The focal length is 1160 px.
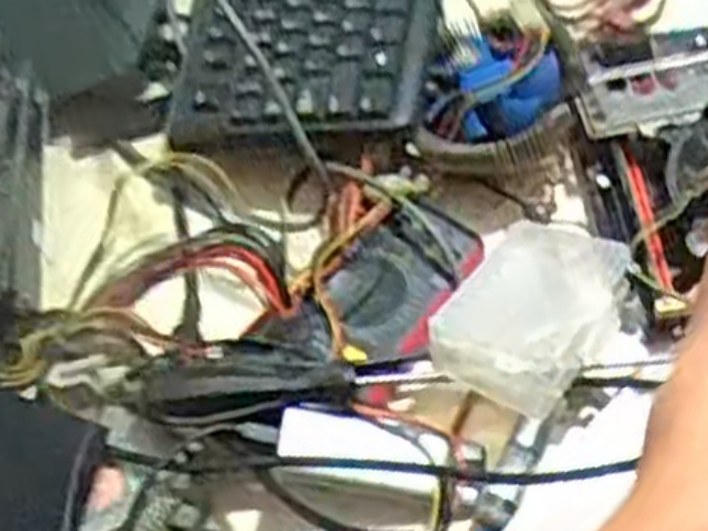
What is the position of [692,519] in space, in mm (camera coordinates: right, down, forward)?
(57, 43, 189)

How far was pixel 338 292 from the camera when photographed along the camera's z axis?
2.116 ft

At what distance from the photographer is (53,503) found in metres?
0.569

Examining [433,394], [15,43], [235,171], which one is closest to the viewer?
[433,394]

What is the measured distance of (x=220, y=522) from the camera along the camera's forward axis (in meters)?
0.615

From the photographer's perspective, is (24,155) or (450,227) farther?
(24,155)

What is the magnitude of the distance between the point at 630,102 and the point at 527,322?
0.157 metres

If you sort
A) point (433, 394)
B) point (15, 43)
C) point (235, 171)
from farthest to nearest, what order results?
point (15, 43) > point (235, 171) > point (433, 394)

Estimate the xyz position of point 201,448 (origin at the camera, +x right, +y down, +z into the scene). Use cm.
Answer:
(-7.5, 9.2, 59.8)

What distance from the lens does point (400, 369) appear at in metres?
0.619

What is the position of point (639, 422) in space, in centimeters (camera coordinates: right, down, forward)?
(15.0, 8.3, 59.8)

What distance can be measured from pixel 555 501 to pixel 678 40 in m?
0.306

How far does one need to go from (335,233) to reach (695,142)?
21.1 cm

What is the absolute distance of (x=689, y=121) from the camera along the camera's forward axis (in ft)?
2.153

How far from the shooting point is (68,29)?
779 millimetres

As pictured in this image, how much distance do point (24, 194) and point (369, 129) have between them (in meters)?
0.194

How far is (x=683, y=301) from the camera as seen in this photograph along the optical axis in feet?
2.011

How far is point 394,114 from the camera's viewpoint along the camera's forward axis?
675 mm

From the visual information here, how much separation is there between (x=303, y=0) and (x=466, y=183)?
0.147 meters

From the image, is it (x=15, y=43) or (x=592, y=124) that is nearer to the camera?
(x=592, y=124)

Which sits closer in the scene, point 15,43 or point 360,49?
point 360,49

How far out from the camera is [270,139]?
68.7 cm

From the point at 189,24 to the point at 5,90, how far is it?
0.138 m
